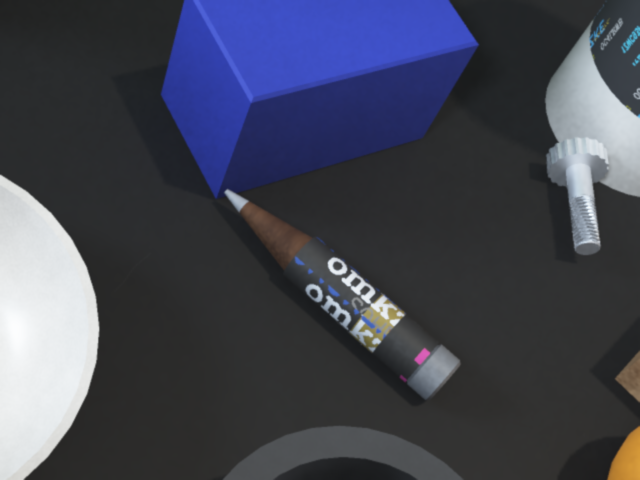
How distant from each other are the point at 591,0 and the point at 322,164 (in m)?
0.18

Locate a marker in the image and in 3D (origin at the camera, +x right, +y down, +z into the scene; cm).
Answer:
(353, 302), at (1.1, 2.1, 37.0)

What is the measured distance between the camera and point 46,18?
0.42m

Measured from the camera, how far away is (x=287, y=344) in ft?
1.23

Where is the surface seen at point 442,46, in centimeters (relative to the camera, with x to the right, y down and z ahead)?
(4.3, -6.8, 38.3)

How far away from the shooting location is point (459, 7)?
48.3 centimetres

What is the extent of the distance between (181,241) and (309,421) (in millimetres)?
78

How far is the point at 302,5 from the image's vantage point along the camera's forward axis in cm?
37.4

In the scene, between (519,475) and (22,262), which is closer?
(22,262)

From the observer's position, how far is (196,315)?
0.37 metres

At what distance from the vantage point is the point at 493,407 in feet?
1.26

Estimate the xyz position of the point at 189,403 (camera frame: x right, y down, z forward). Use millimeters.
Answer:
(-42, 53, 353)

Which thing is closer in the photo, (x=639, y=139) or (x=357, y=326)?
(x=357, y=326)

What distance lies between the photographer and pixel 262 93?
1.147 ft

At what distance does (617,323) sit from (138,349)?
0.602ft

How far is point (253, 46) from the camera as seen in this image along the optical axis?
0.36m

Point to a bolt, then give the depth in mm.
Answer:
(578, 176), 429 mm

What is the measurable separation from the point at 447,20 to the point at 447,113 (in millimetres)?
65

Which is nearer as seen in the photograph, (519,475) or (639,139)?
(519,475)
